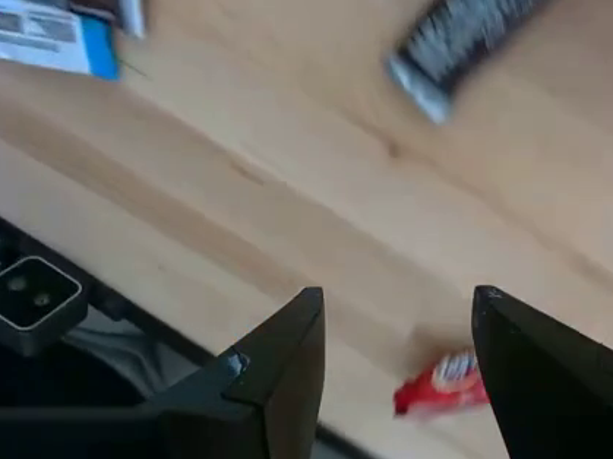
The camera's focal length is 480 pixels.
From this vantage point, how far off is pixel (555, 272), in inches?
Roughly 7.3 inches from the viewpoint.

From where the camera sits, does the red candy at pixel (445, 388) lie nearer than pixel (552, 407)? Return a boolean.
false

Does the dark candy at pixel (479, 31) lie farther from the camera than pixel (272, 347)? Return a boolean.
true

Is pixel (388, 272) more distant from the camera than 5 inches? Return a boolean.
true

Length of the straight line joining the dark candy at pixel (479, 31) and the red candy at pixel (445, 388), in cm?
That's roughly 15.1 centimetres.

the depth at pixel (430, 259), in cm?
The camera is 20.8 centimetres from pixel (430, 259).

